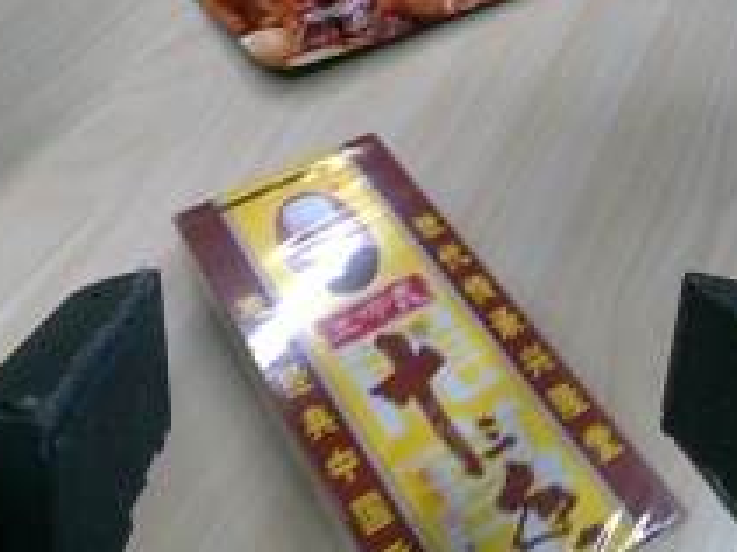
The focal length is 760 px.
depth at the spot at (728, 50) (m):
0.26
distance camera to the spot at (309, 288) (m):
0.17
the spot at (169, 239) distance from viewpoint (m):
0.21
